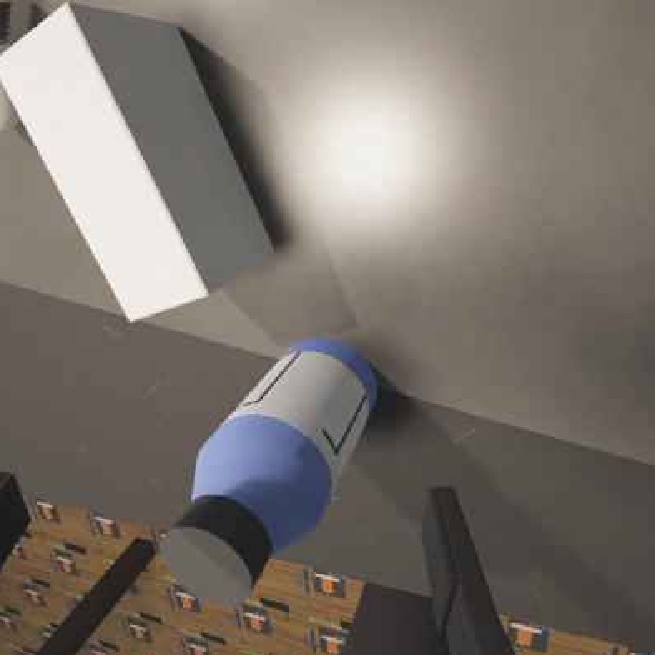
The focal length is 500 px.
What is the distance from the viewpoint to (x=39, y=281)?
0.275m

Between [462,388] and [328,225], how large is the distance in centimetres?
9.0

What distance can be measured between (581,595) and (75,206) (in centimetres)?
27.6

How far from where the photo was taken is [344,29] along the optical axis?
0.174m

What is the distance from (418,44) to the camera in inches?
6.63

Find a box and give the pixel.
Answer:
(135, 153)

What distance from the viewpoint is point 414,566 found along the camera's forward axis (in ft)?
0.882

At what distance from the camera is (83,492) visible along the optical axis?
344 millimetres

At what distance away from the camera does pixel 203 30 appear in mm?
190

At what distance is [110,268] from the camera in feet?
0.592

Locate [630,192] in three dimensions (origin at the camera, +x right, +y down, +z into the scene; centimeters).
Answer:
(10.1, -4.5, 16.5)

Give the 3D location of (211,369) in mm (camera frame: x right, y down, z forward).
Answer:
(-60, 22, 261)

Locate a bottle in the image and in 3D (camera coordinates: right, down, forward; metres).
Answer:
[270, 469], at (-0.018, 0.044, 0.158)

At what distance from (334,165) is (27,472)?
31.6 cm

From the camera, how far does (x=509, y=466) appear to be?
225 millimetres
